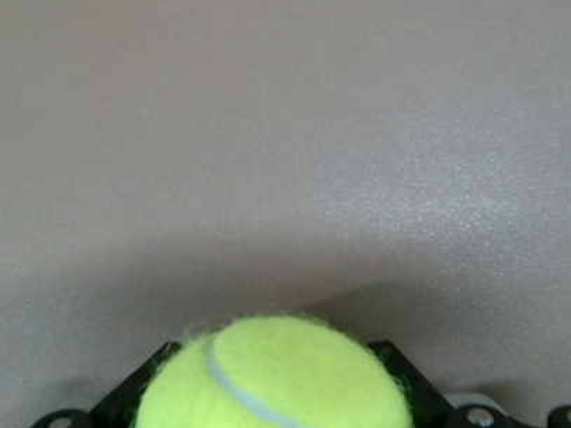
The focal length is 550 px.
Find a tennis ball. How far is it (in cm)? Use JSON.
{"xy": [272, 409], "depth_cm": 10.2}
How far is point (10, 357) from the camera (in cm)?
16.2
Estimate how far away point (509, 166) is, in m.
0.160
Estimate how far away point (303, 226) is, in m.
0.162
